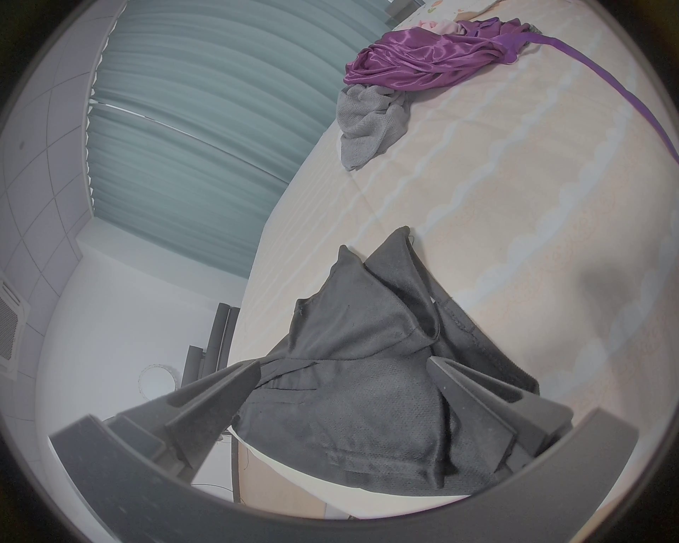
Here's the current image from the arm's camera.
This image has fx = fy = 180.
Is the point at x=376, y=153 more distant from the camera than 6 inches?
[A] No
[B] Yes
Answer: B
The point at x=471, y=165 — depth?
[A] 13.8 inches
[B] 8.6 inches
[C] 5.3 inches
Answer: C
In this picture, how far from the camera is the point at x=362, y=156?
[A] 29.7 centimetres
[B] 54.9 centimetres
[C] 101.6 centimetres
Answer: A
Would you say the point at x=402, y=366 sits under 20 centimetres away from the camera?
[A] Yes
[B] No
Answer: A
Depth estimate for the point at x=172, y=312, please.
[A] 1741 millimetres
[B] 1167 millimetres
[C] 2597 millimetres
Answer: A
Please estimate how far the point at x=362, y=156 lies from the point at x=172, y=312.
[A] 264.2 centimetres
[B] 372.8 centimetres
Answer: A
